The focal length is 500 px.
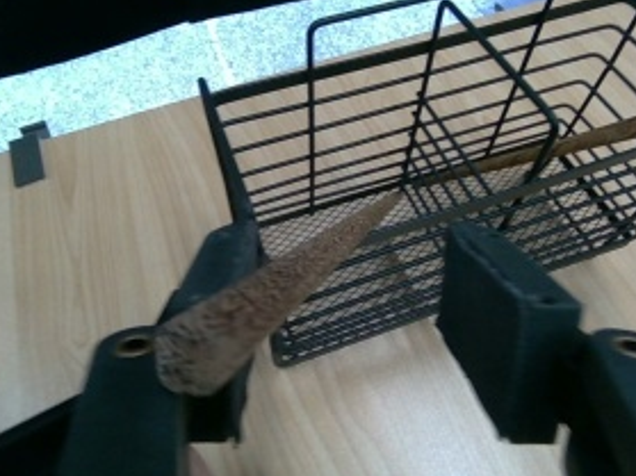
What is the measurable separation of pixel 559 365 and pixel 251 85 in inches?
6.25

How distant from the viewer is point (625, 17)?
42.4cm

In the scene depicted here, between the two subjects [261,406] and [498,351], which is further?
[261,406]

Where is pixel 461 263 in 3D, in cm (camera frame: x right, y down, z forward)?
(2.7, 0.5, 9.2)

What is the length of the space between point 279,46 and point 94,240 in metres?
1.18

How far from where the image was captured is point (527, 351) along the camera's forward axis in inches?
2.94

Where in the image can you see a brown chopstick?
[304, 272]

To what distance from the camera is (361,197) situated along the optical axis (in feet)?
1.03

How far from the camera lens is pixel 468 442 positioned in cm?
24.6

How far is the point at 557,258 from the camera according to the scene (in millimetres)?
284

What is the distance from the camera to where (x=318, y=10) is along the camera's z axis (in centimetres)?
143.8

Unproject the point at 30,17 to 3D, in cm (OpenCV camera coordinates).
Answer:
(-58.1, -44.8, 97.6)

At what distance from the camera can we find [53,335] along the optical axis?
277 millimetres

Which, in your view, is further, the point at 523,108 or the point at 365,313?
the point at 523,108

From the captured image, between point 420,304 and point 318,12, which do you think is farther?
point 318,12

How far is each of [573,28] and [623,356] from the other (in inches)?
17.15

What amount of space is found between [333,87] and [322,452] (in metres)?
0.26

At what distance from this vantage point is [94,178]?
0.34m
